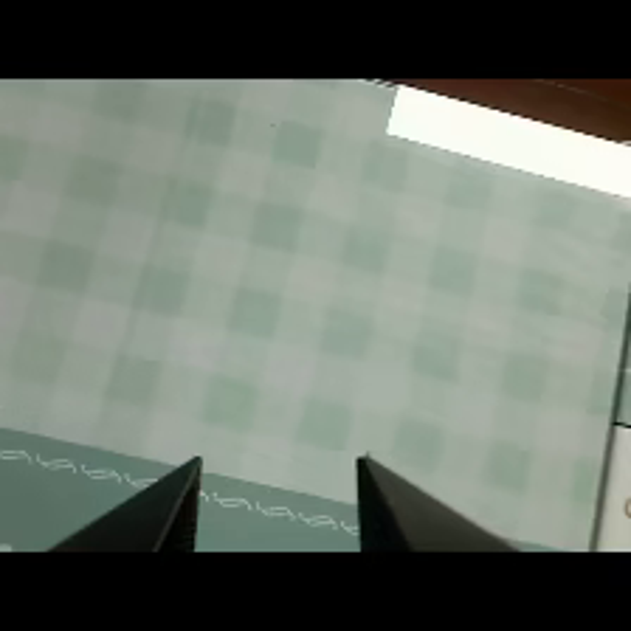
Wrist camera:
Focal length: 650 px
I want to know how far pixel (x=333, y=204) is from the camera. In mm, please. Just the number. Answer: 567
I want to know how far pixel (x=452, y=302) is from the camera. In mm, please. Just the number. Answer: 564
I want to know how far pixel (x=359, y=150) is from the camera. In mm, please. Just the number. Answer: 579
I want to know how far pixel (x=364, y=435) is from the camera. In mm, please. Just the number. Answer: 542
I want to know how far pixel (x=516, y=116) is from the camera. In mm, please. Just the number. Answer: 602
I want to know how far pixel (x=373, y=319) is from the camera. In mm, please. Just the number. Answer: 555
